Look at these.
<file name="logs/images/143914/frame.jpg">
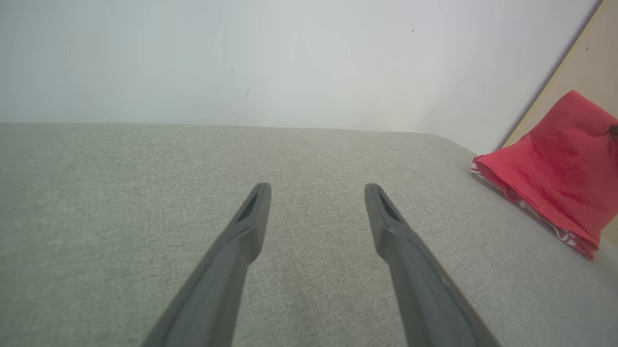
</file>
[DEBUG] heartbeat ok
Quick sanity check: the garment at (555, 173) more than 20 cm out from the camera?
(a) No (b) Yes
b
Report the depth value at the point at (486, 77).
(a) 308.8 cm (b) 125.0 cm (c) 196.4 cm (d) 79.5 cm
d
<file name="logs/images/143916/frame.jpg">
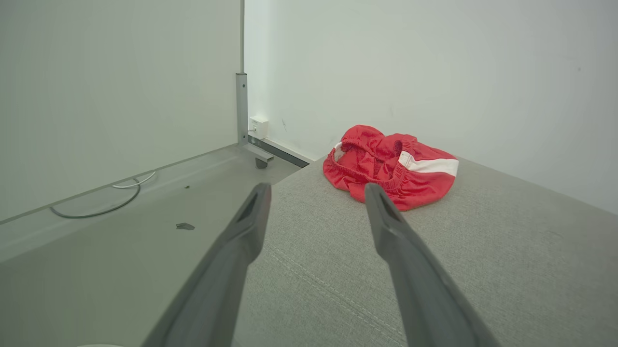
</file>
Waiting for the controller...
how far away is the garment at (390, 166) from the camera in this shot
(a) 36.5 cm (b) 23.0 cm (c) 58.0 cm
a
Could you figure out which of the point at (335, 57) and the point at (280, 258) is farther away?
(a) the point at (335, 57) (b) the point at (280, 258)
a
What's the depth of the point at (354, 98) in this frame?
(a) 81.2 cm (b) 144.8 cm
a
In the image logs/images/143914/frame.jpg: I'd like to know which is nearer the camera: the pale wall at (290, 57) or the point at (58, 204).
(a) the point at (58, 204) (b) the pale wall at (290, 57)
a
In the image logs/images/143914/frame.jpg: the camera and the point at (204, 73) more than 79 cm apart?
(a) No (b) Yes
a
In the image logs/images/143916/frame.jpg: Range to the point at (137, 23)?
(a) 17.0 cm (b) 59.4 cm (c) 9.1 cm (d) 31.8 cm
b
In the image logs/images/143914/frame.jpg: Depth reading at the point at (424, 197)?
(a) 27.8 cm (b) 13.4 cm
a
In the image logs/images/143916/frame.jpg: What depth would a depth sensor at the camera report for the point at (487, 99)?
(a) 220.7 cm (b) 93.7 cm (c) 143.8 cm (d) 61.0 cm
d
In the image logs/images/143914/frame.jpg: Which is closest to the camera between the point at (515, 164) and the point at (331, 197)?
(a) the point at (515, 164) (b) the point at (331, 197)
b
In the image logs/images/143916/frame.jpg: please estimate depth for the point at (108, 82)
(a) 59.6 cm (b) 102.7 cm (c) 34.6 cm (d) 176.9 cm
a
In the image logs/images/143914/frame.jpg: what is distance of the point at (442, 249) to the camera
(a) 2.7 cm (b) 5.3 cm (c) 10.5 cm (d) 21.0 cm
d
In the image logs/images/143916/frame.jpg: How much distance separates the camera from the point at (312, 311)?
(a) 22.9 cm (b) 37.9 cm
a
